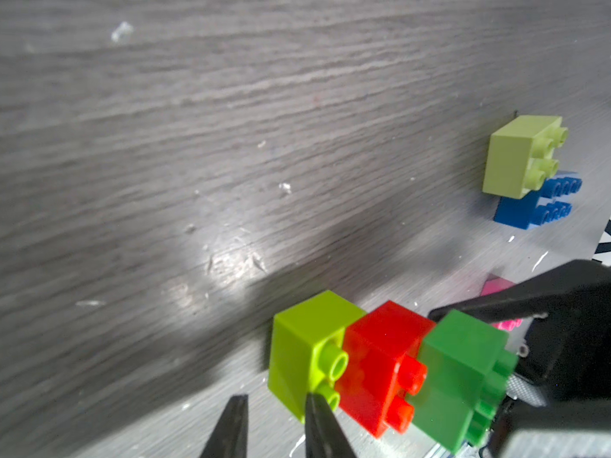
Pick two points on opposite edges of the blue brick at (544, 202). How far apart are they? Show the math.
True size ≈ 6.1 cm
Edge pixels: (498, 223), (580, 187)
Size in pixels = √((580 - 498)² + (223 - 187)²) = 90 px
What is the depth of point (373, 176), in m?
0.11
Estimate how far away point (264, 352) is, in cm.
11.1
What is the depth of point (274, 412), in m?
0.13
